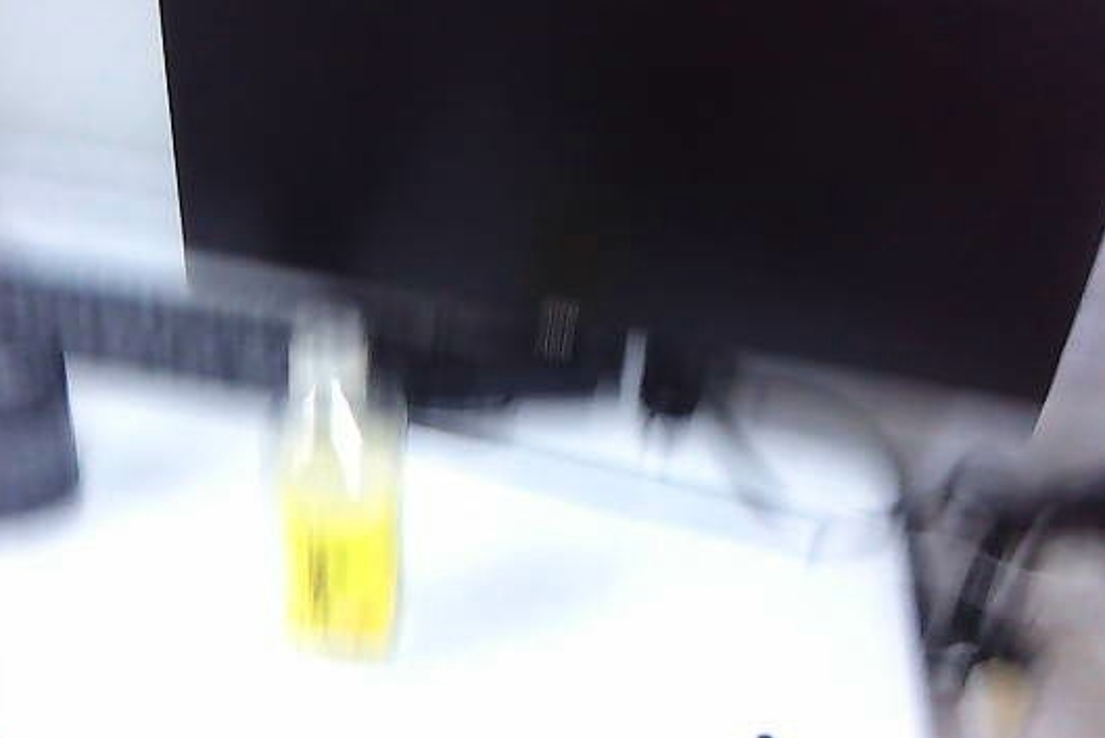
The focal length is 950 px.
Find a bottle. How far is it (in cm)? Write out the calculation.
Location: (341, 452)
Endpoints: (278, 482), (399, 485)
Span in the image = sqrt((399 - 278)^2 + (485 - 482)^2) = 121 px
Actual span: about 5.1 cm
Depth = focal length * actual span / span in the image = 950 * 5.1 / 121 = 40.0 cm
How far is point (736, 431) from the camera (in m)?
0.65
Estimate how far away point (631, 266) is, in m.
0.56
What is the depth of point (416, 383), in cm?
64.0
